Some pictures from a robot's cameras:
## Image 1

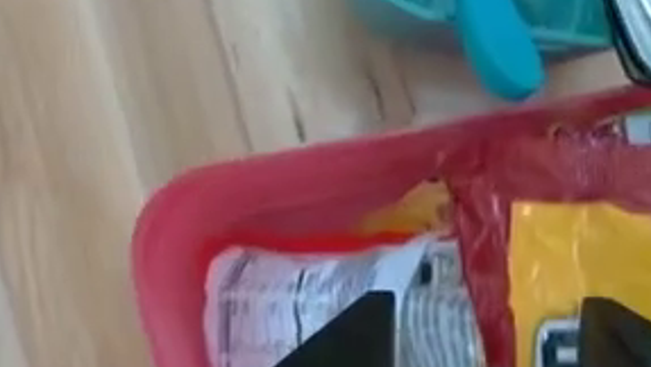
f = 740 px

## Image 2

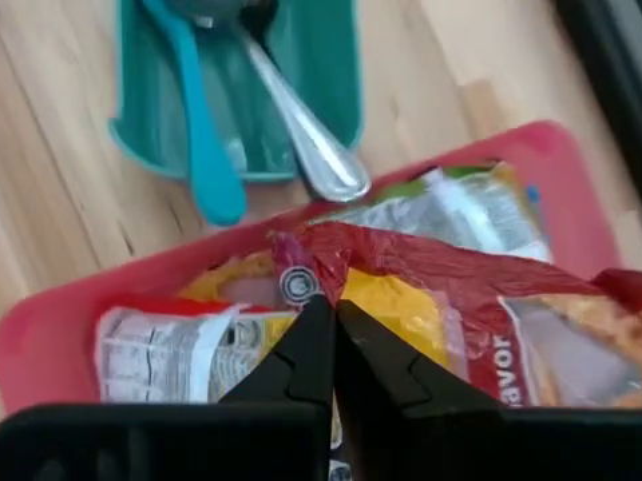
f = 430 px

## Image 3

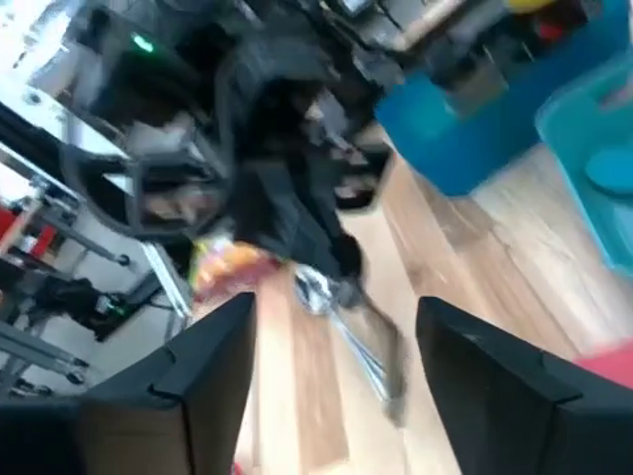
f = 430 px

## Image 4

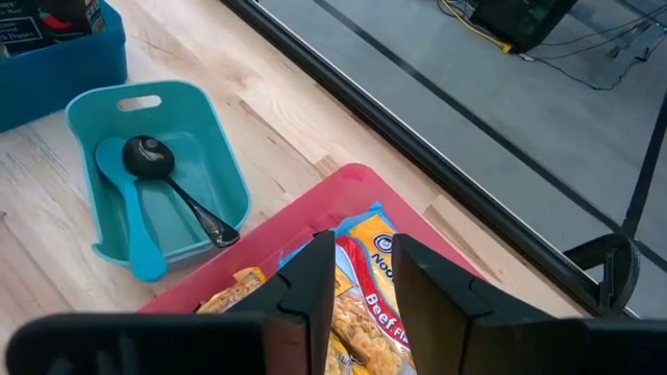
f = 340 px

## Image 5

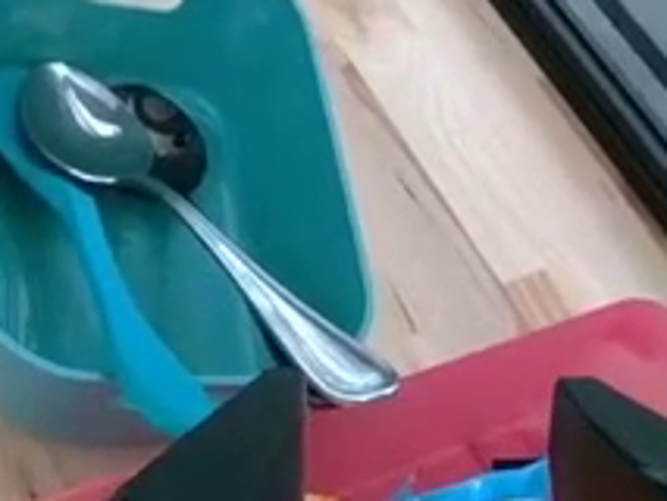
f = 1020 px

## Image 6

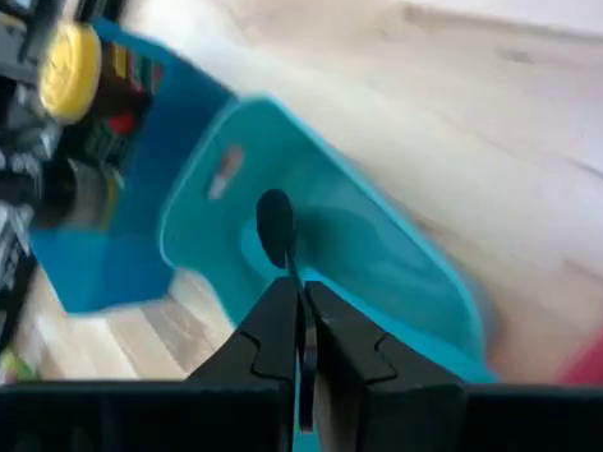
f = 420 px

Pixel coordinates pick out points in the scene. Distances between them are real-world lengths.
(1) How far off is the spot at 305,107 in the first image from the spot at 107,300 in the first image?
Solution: 8.2 cm.
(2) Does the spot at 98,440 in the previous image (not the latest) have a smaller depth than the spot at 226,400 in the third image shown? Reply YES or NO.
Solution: NO.
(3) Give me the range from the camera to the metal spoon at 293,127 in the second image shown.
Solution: 17.9 cm.
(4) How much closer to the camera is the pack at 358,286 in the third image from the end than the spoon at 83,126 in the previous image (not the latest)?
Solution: 8.3 cm.
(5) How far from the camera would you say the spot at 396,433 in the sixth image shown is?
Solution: 4.9 cm.
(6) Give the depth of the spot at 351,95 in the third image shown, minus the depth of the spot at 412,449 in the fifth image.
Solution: 28.2 cm.
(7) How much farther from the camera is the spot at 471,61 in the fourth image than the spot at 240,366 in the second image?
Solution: 214.9 cm.
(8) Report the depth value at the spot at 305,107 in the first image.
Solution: 23.6 cm.
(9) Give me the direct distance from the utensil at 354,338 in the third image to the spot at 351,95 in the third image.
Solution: 33.4 cm.
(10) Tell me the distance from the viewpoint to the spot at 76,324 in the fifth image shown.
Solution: 30.5 cm.
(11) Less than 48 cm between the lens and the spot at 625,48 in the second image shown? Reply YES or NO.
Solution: YES.
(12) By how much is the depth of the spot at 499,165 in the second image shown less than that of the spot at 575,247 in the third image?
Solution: 9.1 cm.
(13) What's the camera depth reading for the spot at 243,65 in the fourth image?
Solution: 41.0 cm.
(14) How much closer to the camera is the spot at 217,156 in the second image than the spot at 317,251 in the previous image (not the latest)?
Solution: 13.8 cm.
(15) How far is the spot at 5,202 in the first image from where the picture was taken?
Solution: 22.6 cm.
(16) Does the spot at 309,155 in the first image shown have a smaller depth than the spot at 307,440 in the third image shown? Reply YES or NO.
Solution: YES.
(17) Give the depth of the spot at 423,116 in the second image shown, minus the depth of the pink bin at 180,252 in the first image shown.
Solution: 9.1 cm.
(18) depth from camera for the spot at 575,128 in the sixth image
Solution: 16.6 cm.
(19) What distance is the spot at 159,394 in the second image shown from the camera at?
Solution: 14.7 cm.
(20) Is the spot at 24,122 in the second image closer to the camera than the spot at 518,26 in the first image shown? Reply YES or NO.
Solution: NO.
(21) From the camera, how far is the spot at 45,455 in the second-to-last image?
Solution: 28.3 cm.
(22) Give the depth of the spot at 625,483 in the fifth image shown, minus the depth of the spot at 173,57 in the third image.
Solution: -20.0 cm.
